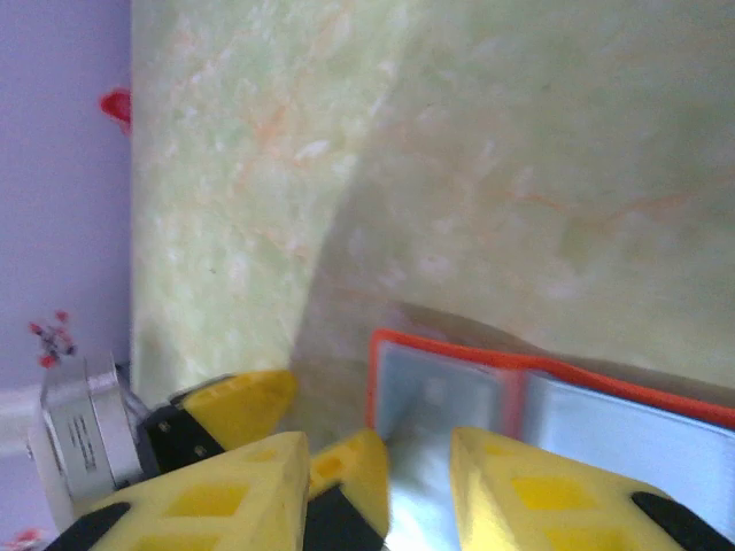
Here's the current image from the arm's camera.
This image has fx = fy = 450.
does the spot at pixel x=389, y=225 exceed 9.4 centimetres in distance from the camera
Yes.
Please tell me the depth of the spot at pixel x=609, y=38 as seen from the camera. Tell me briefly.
14 centimetres from the camera.
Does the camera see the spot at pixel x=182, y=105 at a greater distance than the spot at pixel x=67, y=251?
No.
